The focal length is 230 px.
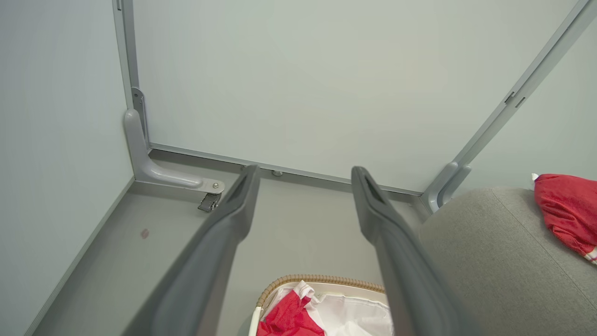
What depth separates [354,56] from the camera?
1.786 feet

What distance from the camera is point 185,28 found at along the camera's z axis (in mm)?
479

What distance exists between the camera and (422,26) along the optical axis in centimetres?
51.4

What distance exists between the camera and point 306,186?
2.683 ft

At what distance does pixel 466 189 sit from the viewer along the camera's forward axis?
0.88 meters

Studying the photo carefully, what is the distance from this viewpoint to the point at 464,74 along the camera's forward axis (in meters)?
0.59

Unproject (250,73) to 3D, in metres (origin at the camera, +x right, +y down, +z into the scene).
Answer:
(-0.122, -0.207, 0.549)

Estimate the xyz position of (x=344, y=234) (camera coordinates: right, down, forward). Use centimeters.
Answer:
(13.6, 23.7, 69.8)

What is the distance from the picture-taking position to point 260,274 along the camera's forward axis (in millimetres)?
534

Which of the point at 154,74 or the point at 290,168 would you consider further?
the point at 290,168

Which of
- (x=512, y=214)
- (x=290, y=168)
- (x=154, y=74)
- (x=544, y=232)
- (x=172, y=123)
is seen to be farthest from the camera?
(x=290, y=168)

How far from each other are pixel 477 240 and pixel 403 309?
0.54 metres

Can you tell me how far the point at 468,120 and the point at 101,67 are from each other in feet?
2.96

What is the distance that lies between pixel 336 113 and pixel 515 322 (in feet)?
1.83

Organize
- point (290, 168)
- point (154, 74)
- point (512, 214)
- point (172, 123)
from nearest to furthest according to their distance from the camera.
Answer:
point (512, 214)
point (154, 74)
point (172, 123)
point (290, 168)

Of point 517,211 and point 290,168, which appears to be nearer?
point 517,211

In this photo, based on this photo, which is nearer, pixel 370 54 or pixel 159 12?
pixel 159 12

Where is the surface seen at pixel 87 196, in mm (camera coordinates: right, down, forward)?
(-377, 68, 384)

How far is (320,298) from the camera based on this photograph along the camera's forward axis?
0.42 meters

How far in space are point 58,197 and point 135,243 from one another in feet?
0.77

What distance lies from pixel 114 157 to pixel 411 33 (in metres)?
0.70

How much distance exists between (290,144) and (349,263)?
0.38 m

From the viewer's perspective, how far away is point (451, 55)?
56.0cm
